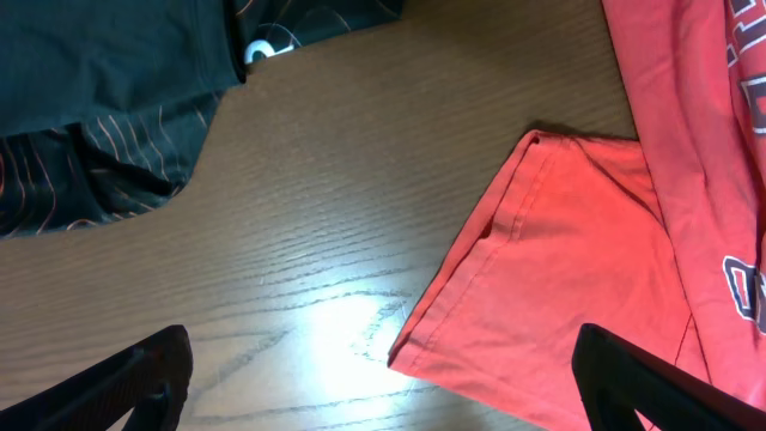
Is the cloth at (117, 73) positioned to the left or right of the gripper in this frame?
Left.
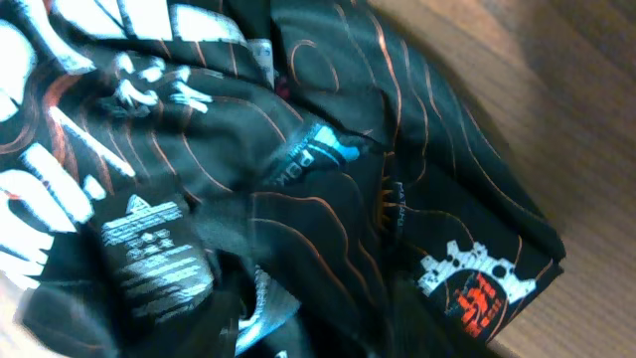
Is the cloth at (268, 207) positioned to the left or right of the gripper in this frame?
Left.
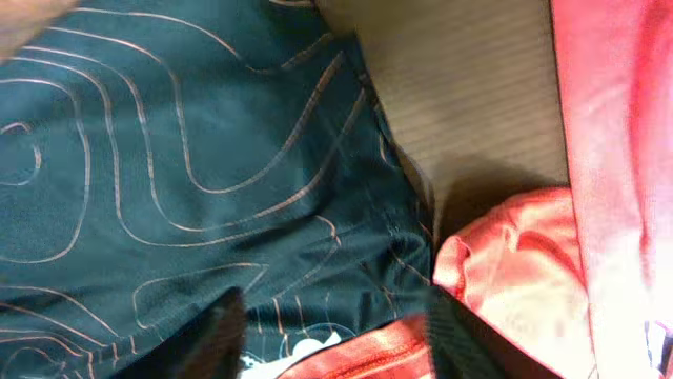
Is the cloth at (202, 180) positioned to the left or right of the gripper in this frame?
Left.
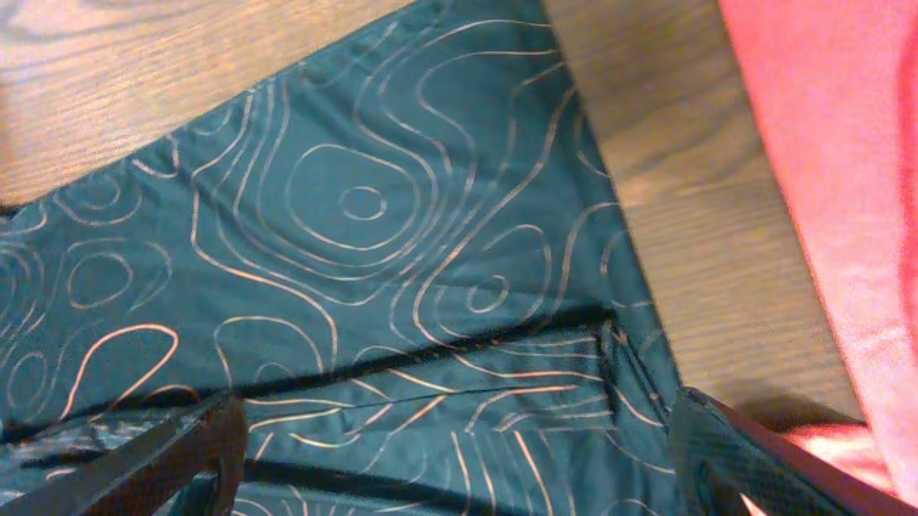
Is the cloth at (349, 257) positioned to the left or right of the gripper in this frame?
Left.
